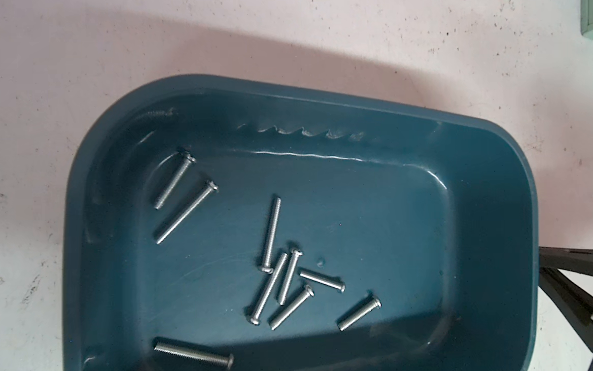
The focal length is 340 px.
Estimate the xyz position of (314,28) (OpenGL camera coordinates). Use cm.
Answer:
(1.3, 9.6, -23.3)

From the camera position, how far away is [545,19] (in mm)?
307

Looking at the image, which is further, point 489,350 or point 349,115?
point 489,350

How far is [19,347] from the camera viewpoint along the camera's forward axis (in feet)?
0.565

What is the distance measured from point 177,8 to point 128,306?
6.14 inches

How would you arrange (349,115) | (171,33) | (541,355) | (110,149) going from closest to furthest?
(110,149) → (349,115) → (171,33) → (541,355)

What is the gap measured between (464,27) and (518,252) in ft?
0.573

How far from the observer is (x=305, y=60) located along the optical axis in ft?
0.750

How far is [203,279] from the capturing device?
19.8cm

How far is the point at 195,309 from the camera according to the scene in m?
0.196

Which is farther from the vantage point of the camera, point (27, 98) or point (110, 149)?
point (27, 98)

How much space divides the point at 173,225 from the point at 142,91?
8.0 centimetres

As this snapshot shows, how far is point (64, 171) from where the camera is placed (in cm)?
18.4

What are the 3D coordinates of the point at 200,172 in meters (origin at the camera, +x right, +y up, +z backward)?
(-0.053, 0.006, -0.201)

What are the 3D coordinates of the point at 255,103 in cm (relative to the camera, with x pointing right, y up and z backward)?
(-1.7, 3.4, -15.7)

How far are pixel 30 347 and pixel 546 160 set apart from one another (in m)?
0.395

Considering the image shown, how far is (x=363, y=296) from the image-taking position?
0.229 metres

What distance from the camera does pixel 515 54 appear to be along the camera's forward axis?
0.958 feet

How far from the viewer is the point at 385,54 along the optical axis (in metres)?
0.249

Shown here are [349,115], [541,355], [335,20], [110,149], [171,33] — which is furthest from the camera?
[541,355]

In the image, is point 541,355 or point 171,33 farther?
point 541,355

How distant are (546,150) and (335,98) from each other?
256 millimetres

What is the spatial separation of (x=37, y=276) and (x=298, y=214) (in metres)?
0.137
